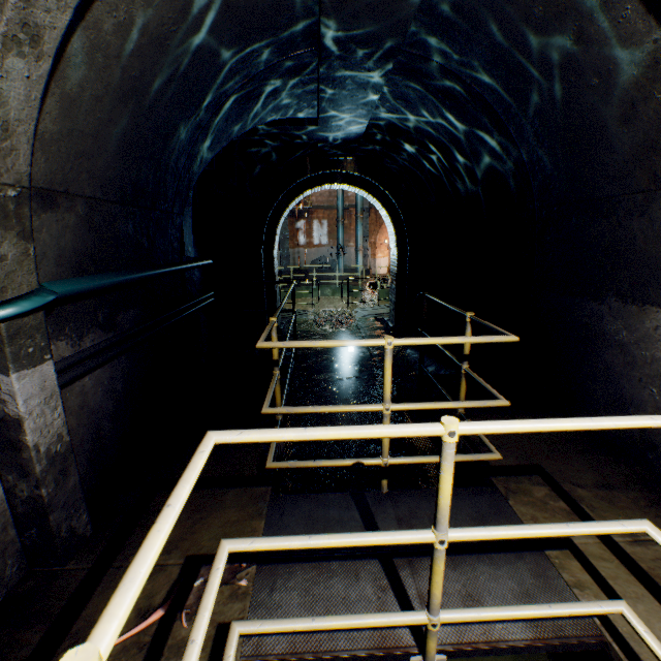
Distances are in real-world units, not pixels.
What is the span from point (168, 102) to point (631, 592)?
15.5 feet

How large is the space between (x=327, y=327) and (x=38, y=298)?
9.67 metres

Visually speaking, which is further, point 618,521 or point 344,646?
point 344,646

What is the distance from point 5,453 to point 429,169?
6.83 metres

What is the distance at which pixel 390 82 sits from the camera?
421cm

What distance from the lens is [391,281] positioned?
369 inches

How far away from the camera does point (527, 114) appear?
11.1ft

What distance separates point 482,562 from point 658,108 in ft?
10.8

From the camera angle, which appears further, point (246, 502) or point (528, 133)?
point (528, 133)

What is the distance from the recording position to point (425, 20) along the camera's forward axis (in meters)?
3.02

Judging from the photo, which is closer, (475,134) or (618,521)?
(618,521)

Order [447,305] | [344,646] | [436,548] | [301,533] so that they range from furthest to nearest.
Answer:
[447,305] > [301,533] > [344,646] > [436,548]

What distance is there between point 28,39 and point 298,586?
9.81 feet

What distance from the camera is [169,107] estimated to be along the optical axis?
293cm

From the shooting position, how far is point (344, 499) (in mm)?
2543

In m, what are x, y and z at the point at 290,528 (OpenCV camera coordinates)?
(-0.28, 1.37, 2.29)

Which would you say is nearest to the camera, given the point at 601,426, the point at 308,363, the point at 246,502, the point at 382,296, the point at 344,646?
the point at 601,426

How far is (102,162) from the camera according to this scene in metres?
2.49

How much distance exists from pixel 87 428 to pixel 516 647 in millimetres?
3052

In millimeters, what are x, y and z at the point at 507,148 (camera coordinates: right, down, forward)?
(2130, -2192, 3975)

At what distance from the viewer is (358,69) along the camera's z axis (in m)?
3.71

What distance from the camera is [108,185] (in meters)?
2.64

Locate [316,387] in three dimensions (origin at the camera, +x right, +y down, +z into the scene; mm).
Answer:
(-284, 1167, 6730)
